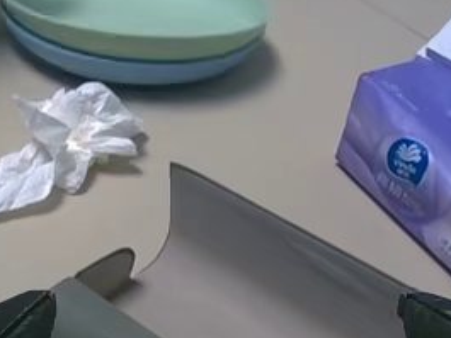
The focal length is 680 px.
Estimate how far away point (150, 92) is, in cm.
43.8
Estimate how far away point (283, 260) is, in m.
0.27
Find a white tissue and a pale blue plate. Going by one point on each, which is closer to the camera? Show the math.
White tissue: at (85, 124), depth ≈ 35.5 cm
Pale blue plate: at (119, 72), depth ≈ 41.7 cm
Depths: 35.5 < 41.7
Closer: white tissue
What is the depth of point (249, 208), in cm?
27.1
